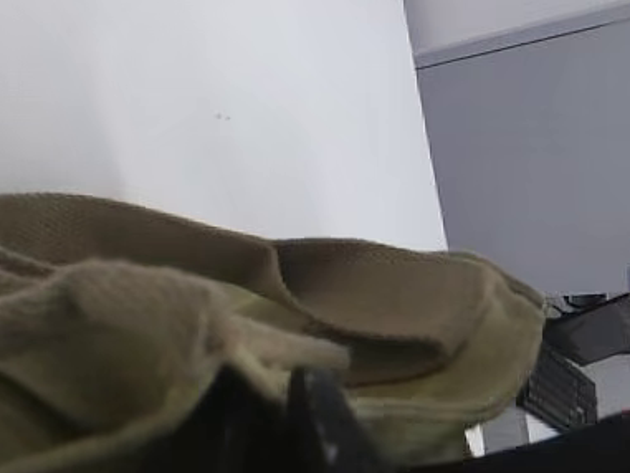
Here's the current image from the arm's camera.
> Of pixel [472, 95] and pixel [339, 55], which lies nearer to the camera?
Pixel [339, 55]
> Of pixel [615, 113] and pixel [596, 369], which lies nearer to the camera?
Pixel [615, 113]
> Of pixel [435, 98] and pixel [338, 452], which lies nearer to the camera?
Pixel [338, 452]
